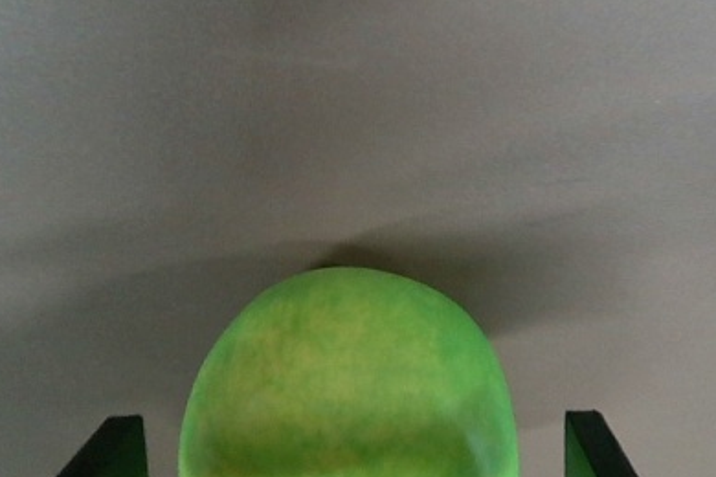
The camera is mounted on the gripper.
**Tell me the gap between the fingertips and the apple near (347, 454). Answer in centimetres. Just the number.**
1.8

